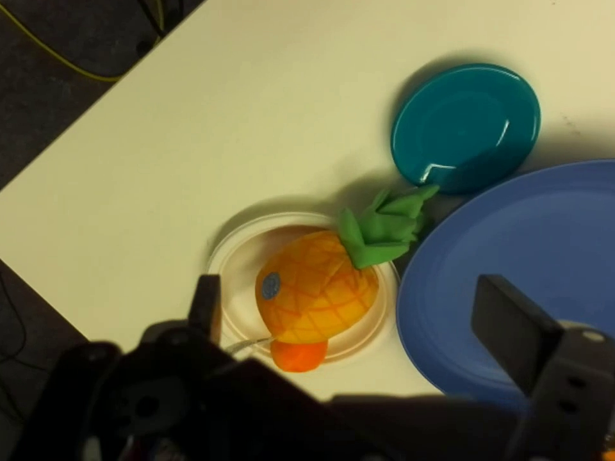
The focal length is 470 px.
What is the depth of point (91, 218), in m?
0.439
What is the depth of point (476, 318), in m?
0.157
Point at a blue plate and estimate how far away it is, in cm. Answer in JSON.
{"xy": [467, 122], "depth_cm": 33.6}
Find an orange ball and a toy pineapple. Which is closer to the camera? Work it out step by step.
Orange ball: at (299, 357), depth ≈ 42.6 cm
Toy pineapple: at (316, 280), depth ≈ 34.5 cm
Depths: 34.5 < 42.6
Closer to the camera: toy pineapple
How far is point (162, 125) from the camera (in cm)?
38.0
